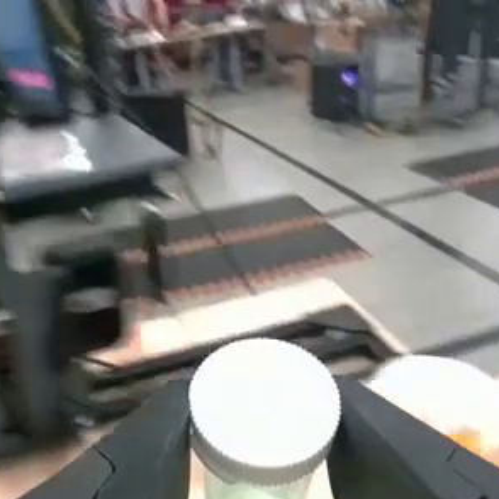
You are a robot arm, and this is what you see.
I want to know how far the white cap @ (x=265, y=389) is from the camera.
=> Roughly 9.6 cm from the viewpoint.
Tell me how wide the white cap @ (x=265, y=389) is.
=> Approximately 2.5 cm.
